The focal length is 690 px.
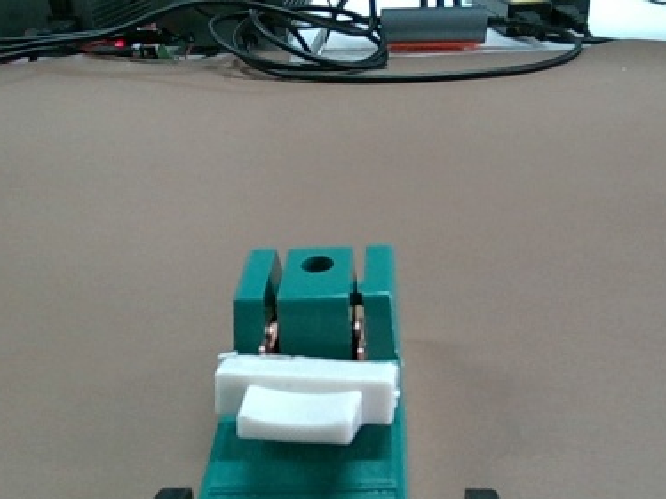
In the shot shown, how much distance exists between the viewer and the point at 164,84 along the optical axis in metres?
0.545

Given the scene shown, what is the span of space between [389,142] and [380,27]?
24.7cm

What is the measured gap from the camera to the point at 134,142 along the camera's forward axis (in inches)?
16.99

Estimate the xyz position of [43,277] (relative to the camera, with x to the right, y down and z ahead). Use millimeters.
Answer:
(-118, 12, 290)

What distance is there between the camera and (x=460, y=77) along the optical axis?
509 mm

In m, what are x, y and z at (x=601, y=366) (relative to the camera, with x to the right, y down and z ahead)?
(0.085, 0.037, 0.212)

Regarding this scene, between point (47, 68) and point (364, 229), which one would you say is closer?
point (364, 229)

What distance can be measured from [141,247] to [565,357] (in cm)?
18.6

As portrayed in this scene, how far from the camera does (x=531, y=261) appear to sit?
0.894ft

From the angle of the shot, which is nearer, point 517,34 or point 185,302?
point 185,302

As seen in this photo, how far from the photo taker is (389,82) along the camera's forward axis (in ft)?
1.684

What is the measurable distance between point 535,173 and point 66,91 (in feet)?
1.218

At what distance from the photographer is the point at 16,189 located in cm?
37.9

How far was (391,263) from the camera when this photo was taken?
0.611 ft

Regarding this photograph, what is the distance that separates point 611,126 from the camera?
1.328 ft

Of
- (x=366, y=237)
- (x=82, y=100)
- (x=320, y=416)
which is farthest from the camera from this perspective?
(x=82, y=100)

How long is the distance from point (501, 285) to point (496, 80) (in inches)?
11.16

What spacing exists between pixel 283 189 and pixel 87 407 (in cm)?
16.7

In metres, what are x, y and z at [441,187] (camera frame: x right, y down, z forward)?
(0.054, -0.031, 0.343)

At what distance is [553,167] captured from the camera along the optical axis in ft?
1.168

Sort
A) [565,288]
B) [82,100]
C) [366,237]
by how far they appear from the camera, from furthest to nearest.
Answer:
[82,100] > [366,237] > [565,288]

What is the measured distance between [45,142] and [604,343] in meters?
0.359

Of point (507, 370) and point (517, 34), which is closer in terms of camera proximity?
point (507, 370)
